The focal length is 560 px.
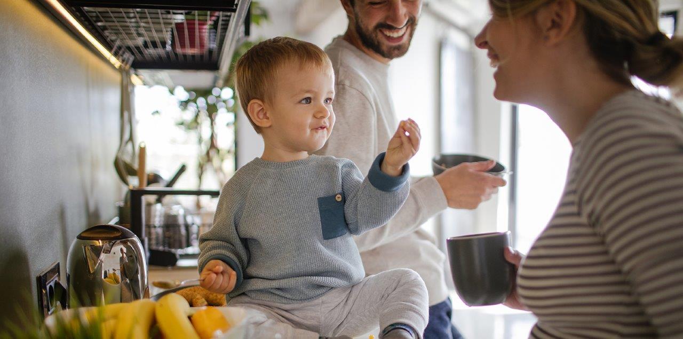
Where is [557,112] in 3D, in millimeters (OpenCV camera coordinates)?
(277, -73, 719)

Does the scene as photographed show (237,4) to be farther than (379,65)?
No

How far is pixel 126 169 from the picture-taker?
1873 mm

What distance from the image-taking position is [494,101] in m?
5.47

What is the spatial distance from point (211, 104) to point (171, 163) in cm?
150

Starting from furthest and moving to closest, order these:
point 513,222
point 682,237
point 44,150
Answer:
point 513,222 → point 44,150 → point 682,237

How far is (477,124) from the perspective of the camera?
5.69m

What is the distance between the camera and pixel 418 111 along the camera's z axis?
5848 mm

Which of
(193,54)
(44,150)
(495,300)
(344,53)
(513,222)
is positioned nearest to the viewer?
(495,300)

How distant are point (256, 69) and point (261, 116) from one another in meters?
0.08

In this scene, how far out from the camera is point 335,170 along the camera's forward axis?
3.23ft

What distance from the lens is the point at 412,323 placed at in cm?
81

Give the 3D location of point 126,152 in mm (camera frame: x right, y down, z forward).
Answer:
(-733, -56, 1909)

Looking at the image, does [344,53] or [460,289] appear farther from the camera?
[344,53]

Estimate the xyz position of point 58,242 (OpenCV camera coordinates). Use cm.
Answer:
(-61, 16, 121)

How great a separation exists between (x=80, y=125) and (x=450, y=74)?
4730mm

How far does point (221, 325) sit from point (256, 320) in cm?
15

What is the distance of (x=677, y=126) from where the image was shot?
582 millimetres

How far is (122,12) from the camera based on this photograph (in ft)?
3.96

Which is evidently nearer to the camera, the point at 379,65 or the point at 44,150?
the point at 44,150

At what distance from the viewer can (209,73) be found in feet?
7.14

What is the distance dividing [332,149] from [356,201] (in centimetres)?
30

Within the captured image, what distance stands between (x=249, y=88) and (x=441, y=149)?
5051 millimetres
